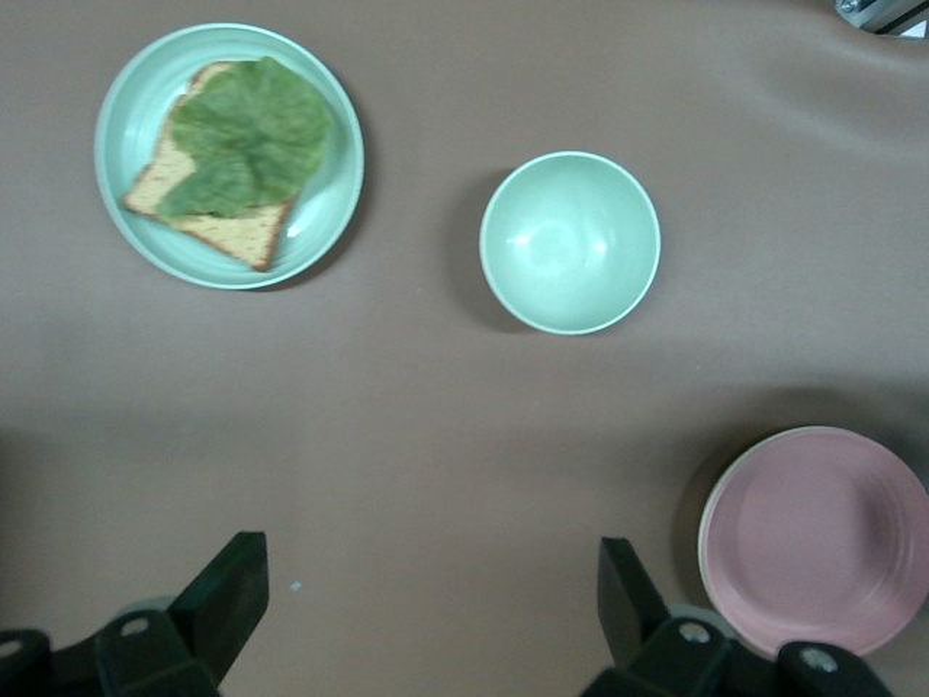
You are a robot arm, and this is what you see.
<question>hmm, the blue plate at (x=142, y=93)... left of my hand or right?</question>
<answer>left</answer>
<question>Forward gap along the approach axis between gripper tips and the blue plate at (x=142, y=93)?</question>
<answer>28.8 centimetres</answer>
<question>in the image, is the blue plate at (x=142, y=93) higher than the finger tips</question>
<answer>yes</answer>
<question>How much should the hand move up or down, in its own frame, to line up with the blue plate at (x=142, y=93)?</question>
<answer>up by 24.0 centimetres</answer>
